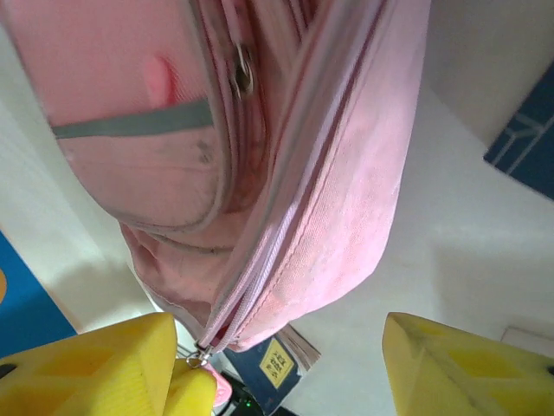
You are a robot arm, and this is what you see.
Seen from the camera, the point at [46, 165] lies at a depth of 23.5 inches.
Seen from the camera, the point at [498, 94] lies at a depth of 4.6 inches.
Seen from the camera, the point at [479, 136] lies at a depth of 5.0 inches.
Seen from the camera, the point at [461, 311] lies at a depth of 6.9 inches.
Seen from the camera, the point at [519, 181] lies at a depth of 4.7 inches.
Seen from the camera, the point at [324, 334] lies at a depth of 11.1 inches.
